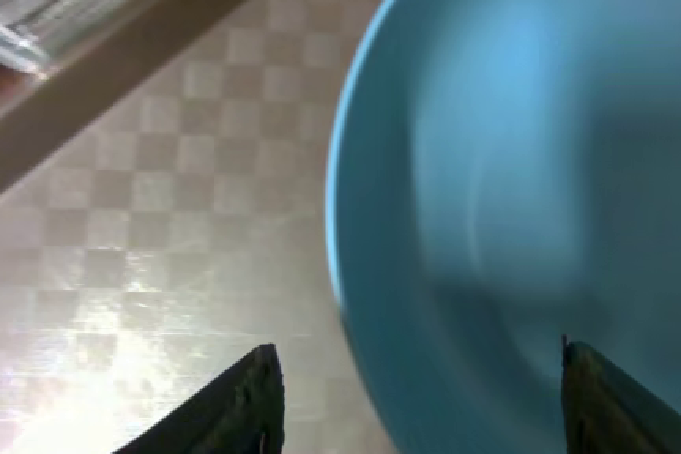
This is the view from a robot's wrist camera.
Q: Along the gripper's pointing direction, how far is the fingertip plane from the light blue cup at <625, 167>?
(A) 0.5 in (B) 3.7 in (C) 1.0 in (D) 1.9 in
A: B
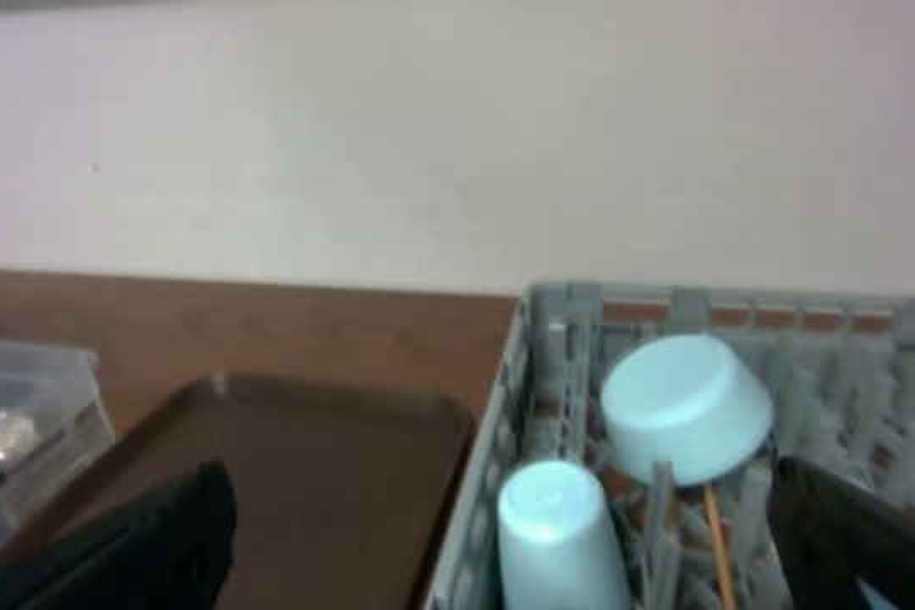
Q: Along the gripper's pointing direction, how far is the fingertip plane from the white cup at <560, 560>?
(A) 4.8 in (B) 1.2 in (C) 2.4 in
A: A
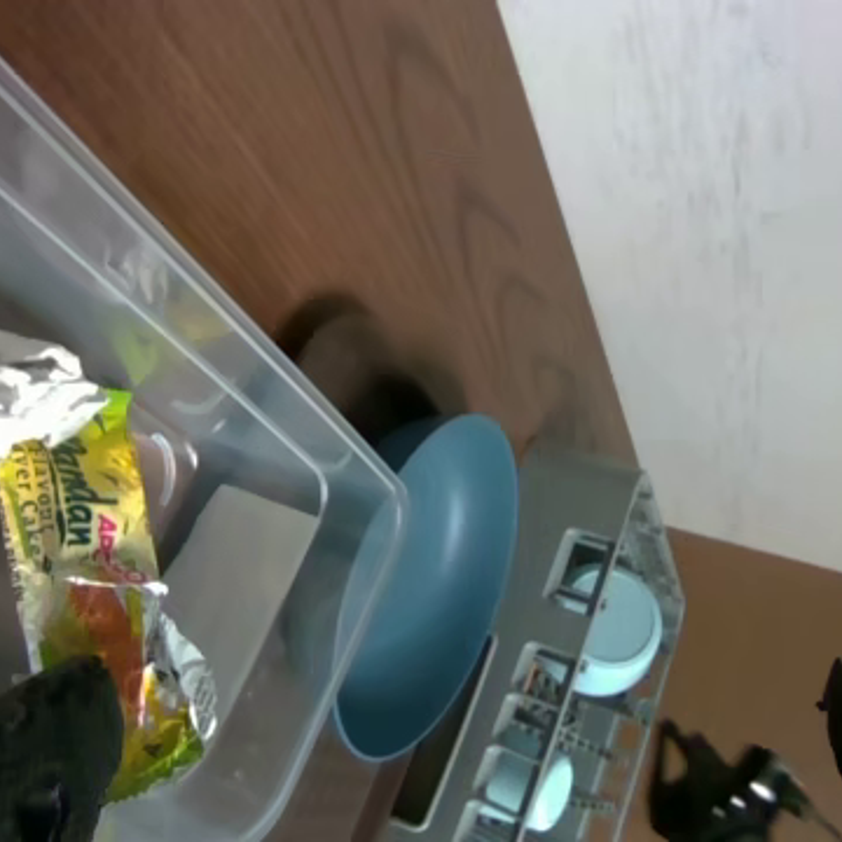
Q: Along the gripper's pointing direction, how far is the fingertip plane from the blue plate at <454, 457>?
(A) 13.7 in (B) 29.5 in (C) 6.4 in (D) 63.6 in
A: A
